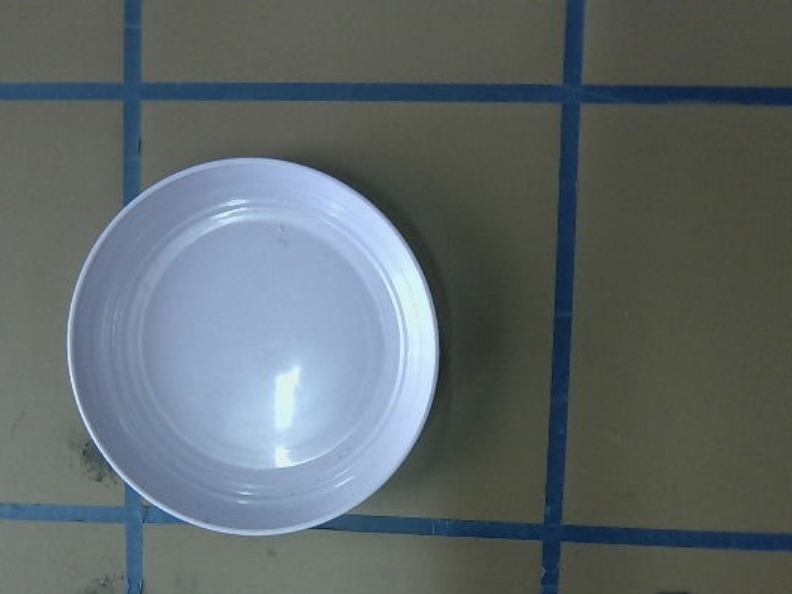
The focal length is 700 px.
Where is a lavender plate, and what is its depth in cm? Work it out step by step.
Pixel: (253, 346)
Edges: (253, 158), (253, 534)
Size in pixels = 534 - 158 = 376 px
Real size ≈ 20.1 cm
Depth = focal length * real size / size in pixels = 700 * 20.1 / 376 = 37.4 cm
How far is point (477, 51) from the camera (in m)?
0.375
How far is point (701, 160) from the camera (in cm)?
37.1
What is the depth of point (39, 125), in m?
0.394
